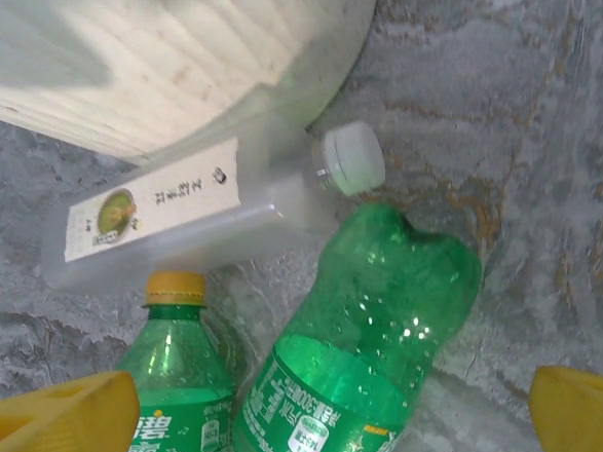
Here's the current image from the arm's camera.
Prompt: Tallying items from right to left across the image, does the yellow-capped neighbour near 180,403 get tallied before the tilted green bottle near 360,341? Format: JSON
Response: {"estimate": "no"}

Prompt: For a viewer looking at a mirror reflection of this photo, which item sits on the right-hand side, the tilted green bottle near 360,341 or the yellow-capped neighbour near 180,403? Format: JSON
Response: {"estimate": "the yellow-capped neighbour"}

Prompt: If x were measured rightward from the left edge, which of the bin near 186,63 and the image centre would have the higher x, the object or the centre? Format: JSON
Response: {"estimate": "the centre"}

